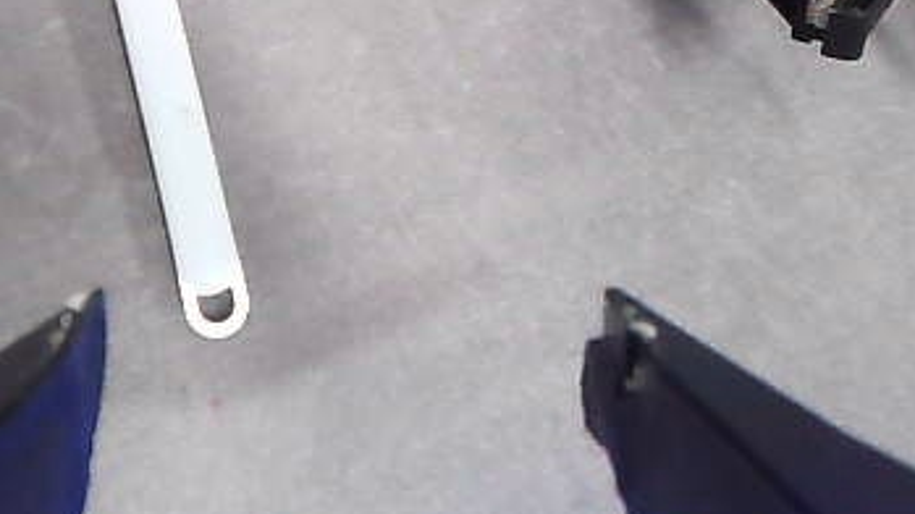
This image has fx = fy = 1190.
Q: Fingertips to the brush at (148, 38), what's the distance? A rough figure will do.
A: 10 in
